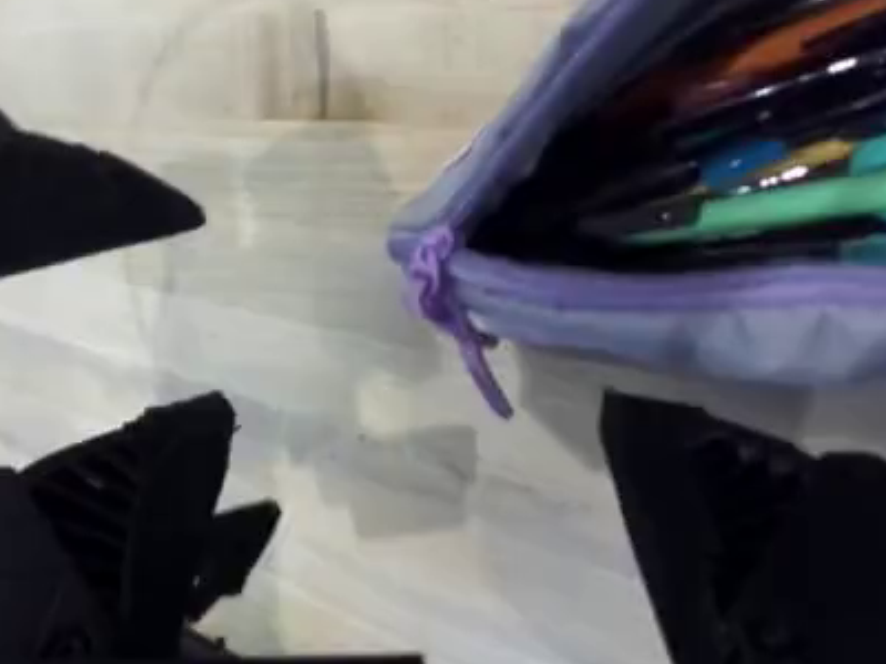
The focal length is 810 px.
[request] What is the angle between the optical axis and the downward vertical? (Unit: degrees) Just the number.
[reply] 36
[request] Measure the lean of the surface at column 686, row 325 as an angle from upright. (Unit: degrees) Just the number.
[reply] 65
